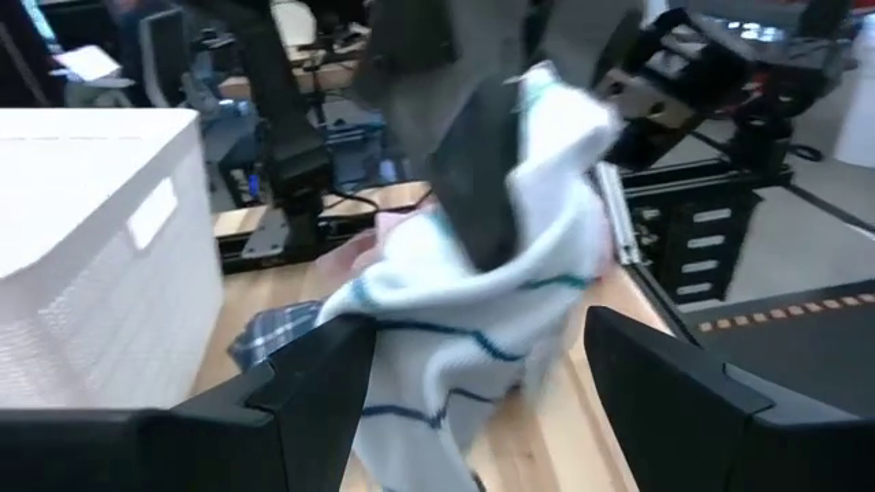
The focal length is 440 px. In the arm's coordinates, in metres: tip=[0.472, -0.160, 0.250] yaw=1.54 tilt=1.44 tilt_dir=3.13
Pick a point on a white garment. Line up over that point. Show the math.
White garment: at (469, 342)
Where the gripper would land: (482, 327)
Offset right in the image: about -0.002 m
Offset up in the image: about -0.018 m
Image right, in the arm's axes = (cos(yaw), sin(yaw)) = (cos(1.54), sin(1.54)) = (0.031, 1.000)
Image up, in the arm's axes = (-sin(yaw), cos(yaw)) = (-1.000, 0.031)
Move = offset right * image right + offset up * image up = -0.002 * (0.031, 1.000) + (-0.018) * (-1.000, 0.031) = (0.018, -0.003) m
Goal = tip + move = (0.472, -0.160) + (0.018, -0.003) = (0.490, -0.163) m
Length of the move = sqrt(0.018^2 + (-0.003)^2) = 0.018 m
Lined up before moving (within 0.02 m)? 0.018 < 0.02, so yes
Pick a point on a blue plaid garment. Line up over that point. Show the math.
Blue plaid garment: at (278, 325)
Where the gripper would land: (482, 327)
Offset right in the image: about -0.152 m
Offset up in the image: about 0.183 m
Image right, in the arm's axes = (cos(yaw), sin(yaw)) = (cos(1.54), sin(1.54)) = (0.031, 1.000)
Image up, in the arm's axes = (-sin(yaw), cos(yaw)) = (-1.000, 0.031)
Move = offset right * image right + offset up * image up = -0.152 * (0.031, 1.000) + 0.183 * (-1.000, 0.031) = (-0.188, -0.146) m
Goal = tip + move = (0.472, -0.160) + (-0.188, -0.146) = (0.284, -0.306) m
Length of the move = sqrt((-0.188)^2 + (-0.146)^2) = 0.238 m
Lined up before moving (within 0.02 m)? 0.238 >= 0.02, so no
